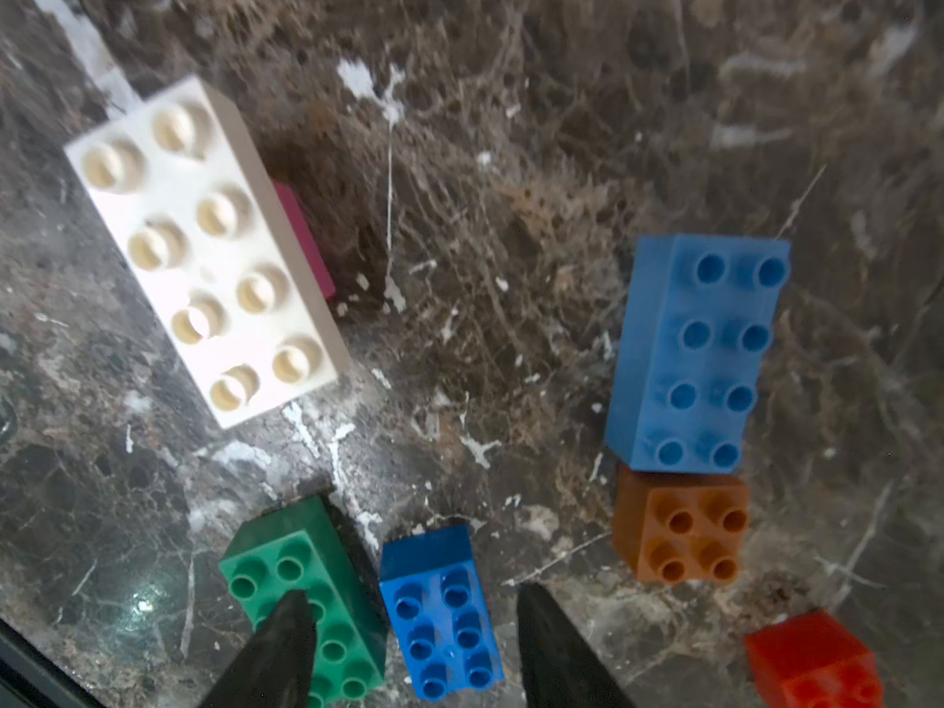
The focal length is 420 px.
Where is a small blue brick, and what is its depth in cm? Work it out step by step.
Position in the image: (439, 614)
Endpoints: (392, 626), (485, 603)
Span in the image = √((485 − 392)² + (626 − 603)²) = 96 px
Real span ≈ 3.1 cm
Distance from the camera = focal length × real span / span in the image = 420 × 3.1 / 96 = 13.6 cm
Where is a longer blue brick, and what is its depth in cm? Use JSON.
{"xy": [691, 350], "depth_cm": 11.3}
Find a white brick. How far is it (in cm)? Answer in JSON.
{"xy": [206, 252], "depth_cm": 9.0}
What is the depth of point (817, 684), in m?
0.15
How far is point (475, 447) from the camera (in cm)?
14.5
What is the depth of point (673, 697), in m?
0.17
